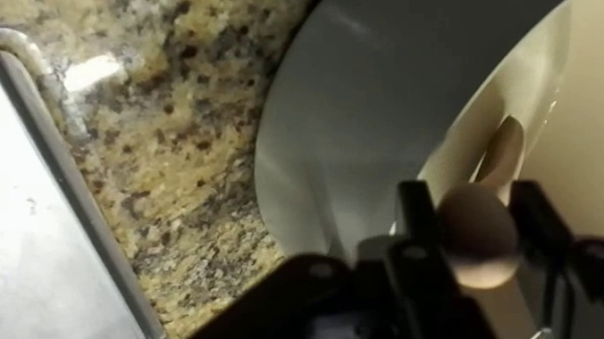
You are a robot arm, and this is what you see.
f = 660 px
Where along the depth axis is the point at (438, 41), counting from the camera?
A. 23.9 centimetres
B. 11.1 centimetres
A.
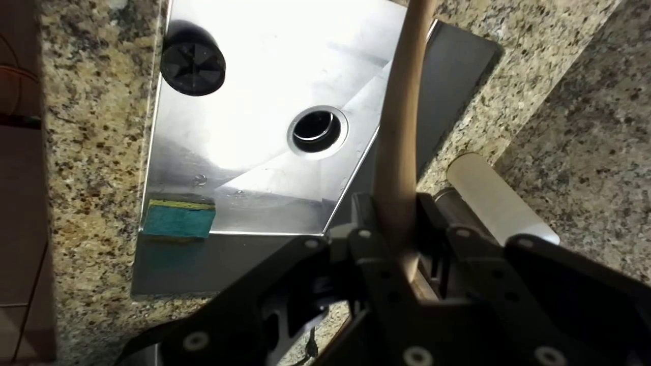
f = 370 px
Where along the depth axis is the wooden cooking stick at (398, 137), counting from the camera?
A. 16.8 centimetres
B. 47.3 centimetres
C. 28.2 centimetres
A.
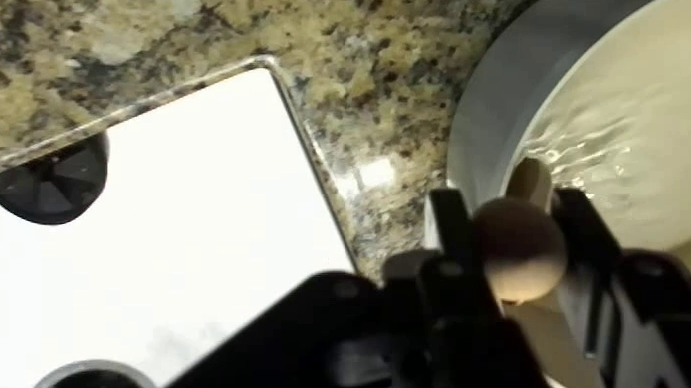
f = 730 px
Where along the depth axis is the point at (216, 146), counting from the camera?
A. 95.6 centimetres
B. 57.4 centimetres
B.
